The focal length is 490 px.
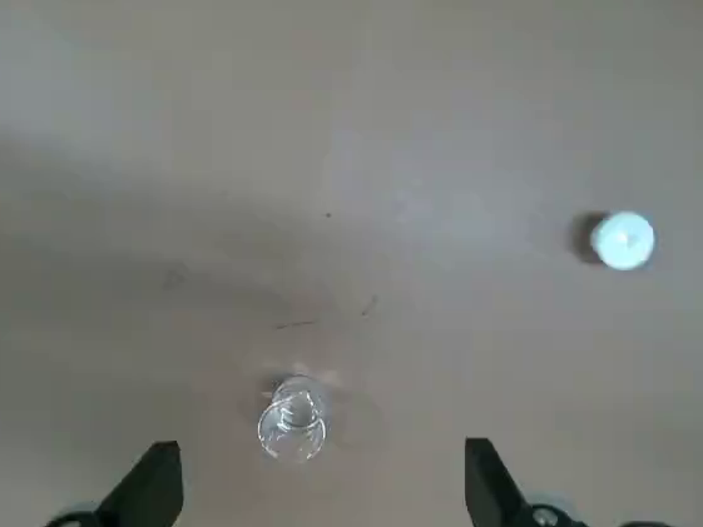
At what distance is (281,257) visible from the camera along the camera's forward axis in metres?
0.477

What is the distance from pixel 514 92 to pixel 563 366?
0.273m

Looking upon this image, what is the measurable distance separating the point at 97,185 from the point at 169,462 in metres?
0.416

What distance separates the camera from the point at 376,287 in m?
0.479

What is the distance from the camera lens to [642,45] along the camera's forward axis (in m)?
0.453

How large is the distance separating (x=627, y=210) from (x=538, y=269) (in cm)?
10.2

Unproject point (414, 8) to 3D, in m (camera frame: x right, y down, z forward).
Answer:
(0.058, -0.238, 0.453)

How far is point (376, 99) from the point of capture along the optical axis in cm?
46.1

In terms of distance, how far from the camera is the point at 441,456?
0.494 meters

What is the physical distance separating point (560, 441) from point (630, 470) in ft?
0.263

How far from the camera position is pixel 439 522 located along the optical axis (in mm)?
501

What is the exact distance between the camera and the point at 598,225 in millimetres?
454

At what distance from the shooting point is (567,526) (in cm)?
9.2

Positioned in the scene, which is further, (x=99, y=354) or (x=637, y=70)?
(x=99, y=354)

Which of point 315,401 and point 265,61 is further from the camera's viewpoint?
point 315,401

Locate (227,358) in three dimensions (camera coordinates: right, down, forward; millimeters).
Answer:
(-125, 96, 488)

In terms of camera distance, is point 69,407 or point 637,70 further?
point 69,407

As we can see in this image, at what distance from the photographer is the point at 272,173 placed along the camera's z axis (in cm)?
46.9

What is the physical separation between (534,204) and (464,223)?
0.070m

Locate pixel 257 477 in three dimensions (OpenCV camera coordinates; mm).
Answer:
(-98, 223, 500)

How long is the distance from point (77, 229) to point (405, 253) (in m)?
0.324
